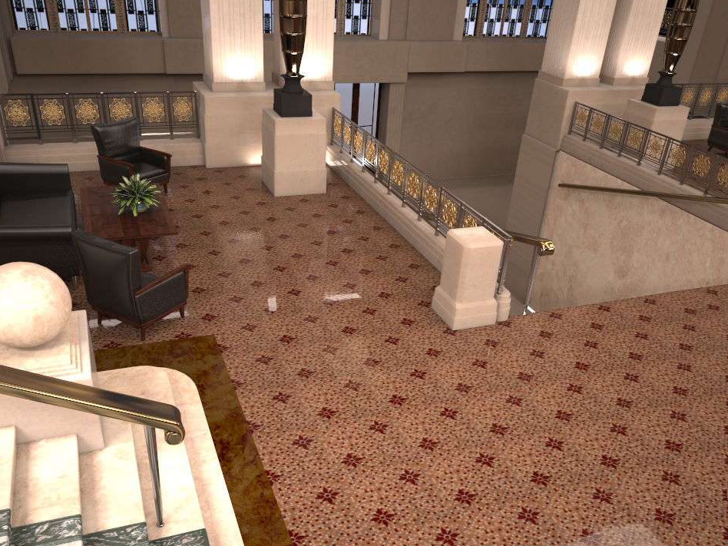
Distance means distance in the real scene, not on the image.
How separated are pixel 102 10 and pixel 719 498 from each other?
15.4 m

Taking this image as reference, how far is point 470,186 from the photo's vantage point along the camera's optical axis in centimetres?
1944

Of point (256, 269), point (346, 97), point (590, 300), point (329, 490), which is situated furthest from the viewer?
point (346, 97)

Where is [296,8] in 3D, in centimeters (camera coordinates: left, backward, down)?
(78, -828, -304)

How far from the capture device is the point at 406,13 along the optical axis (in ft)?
56.6

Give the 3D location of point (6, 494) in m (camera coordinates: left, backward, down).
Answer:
(1.75, -3.21, 1.08)

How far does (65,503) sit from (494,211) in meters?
15.4

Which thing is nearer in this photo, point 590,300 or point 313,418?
point 313,418

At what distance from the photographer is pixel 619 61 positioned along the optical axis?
39.1 ft

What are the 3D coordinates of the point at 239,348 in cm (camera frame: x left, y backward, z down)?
(104, -560, 63)

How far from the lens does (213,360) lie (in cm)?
541

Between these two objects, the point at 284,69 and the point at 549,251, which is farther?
the point at 284,69

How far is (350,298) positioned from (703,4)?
41.2 feet

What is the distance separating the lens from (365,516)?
3.97 meters

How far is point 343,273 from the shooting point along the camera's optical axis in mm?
7013

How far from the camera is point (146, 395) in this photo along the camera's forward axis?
4686 mm

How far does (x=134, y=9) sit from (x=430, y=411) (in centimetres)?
1378

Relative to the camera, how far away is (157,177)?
337 inches

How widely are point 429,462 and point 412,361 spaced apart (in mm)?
1251

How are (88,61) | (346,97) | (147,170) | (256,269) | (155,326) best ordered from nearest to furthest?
(155,326) → (256,269) → (147,170) → (88,61) → (346,97)

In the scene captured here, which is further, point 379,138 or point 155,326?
point 379,138

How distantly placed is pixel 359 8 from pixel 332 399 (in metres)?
14.4

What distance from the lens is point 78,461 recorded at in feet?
12.0
